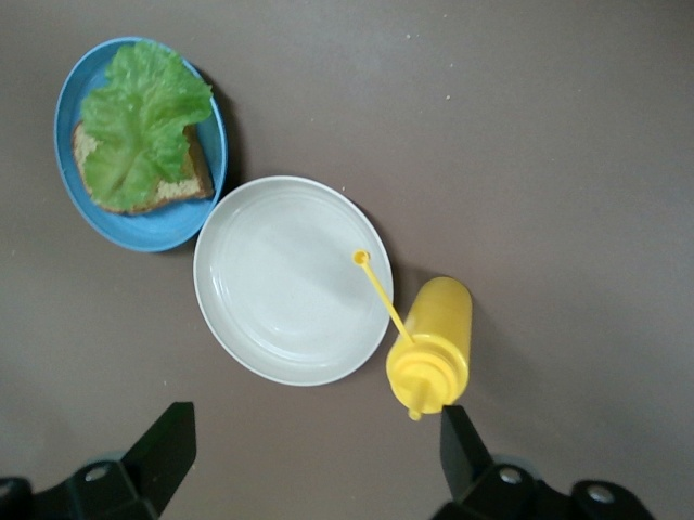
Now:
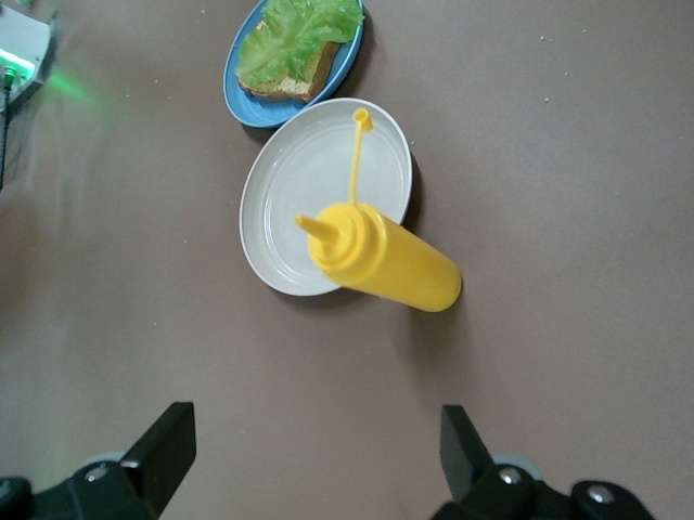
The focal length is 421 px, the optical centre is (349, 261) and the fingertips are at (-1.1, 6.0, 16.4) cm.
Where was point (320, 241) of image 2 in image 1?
[408, 390]
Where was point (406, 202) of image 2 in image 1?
[388, 264]
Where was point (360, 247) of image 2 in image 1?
[455, 385]
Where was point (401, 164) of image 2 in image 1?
[356, 223]
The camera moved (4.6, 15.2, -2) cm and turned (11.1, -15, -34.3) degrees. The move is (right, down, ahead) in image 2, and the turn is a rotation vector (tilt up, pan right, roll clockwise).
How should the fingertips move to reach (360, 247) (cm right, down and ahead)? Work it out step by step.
Same point in image 1: (455, 385)
Lens distortion: small
Corrected for the turn = (455, 385) rotated by (-11.1, 15, 34.3) degrees = (457, 574)
Parallax in y = 574 − 247 = 327 px
Pixels from centre = 574 − 261 = 313 px
Depth = (focal length × move down − pixels from centre × move ahead) ÷ parallax = (421 × 15.2 − 313 × (-2)) ÷ 327 = (6399.2 − (-626)) ÷ 327 = 7025.2 ÷ 327 = 21.5 cm
Right of the camera = (x − centre x) × depth ÷ focal length = (360 − 349) × 21.5 ÷ 421 = 0.6 cm
Down from the camera = (y − centre y) × depth ÷ focal length = (247 − 261) × 21.5 ÷ 421 = -0.7 cm
From the fingertips = (right, down, depth) − fingertips = (0.6, -0.7, 21.5) − (-1.1, 6.0, 16.4) = (1.7, -6.7, 5.1) cm
Would closing now pinch that exact spot? no
